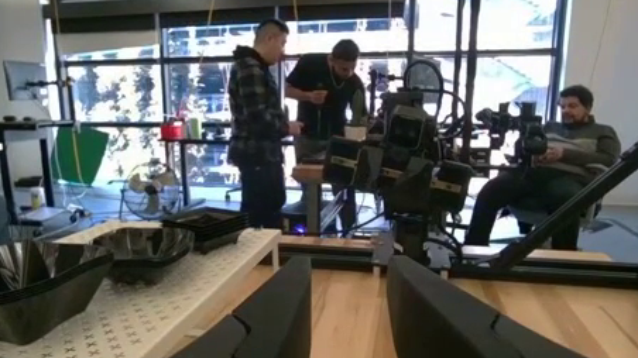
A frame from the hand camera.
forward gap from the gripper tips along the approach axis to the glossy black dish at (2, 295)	11 centimeters
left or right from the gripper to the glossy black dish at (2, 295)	left
